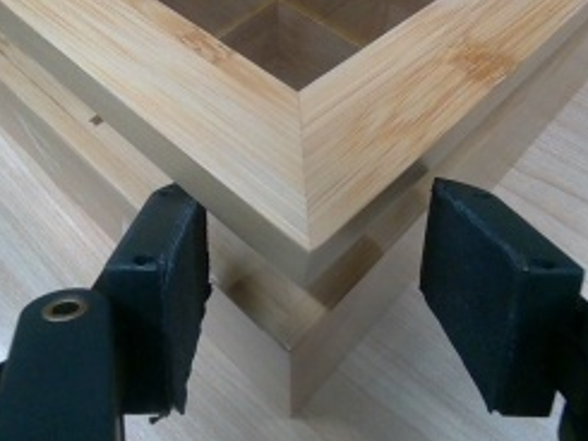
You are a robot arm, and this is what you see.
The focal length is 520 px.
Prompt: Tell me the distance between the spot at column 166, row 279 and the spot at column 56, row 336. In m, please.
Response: ~0.015 metres

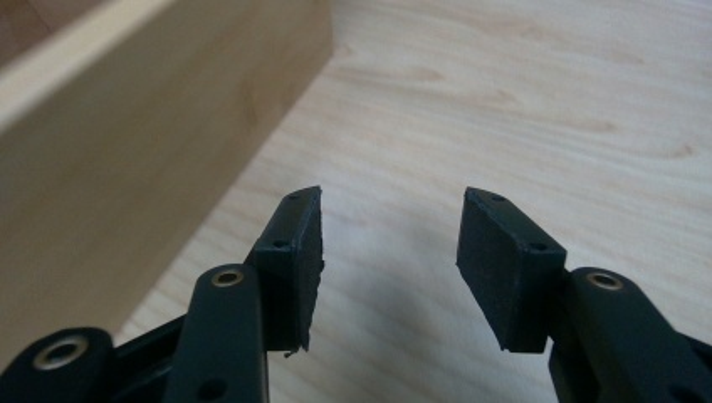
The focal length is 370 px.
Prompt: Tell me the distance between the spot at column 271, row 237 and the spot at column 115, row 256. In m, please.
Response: ~0.064 metres

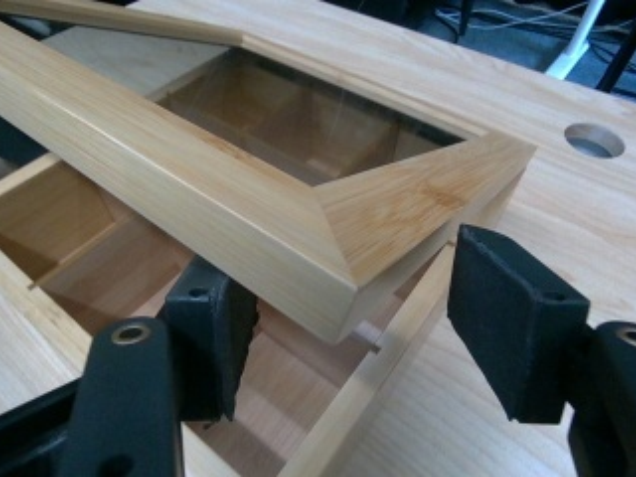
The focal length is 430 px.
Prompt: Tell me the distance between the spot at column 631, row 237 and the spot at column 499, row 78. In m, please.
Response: ~0.216 metres

